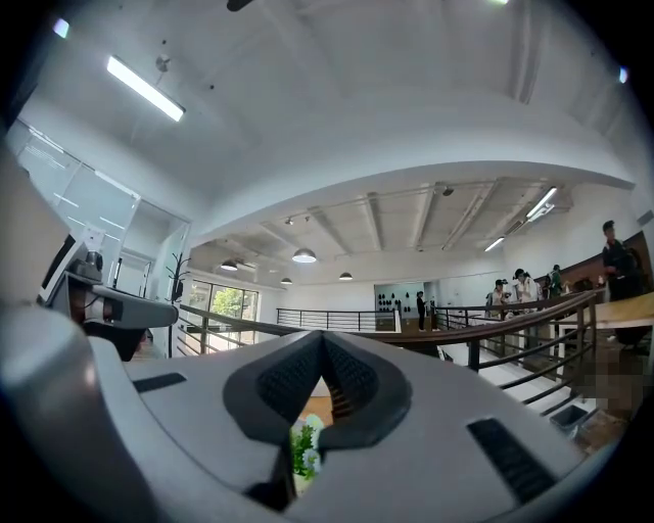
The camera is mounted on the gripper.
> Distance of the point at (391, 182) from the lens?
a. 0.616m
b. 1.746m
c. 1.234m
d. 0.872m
c.
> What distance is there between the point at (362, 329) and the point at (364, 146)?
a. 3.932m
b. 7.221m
b.
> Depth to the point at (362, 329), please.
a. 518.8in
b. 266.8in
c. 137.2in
b.
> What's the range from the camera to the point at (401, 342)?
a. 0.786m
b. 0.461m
a.
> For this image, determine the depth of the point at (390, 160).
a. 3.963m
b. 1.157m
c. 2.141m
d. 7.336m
b.
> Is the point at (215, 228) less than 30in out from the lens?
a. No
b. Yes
a.
